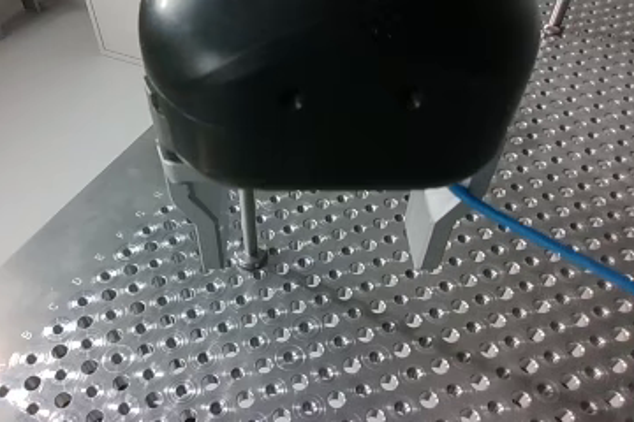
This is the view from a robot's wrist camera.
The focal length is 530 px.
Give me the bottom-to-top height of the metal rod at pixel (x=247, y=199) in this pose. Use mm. 58
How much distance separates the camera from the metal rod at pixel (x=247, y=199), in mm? 283
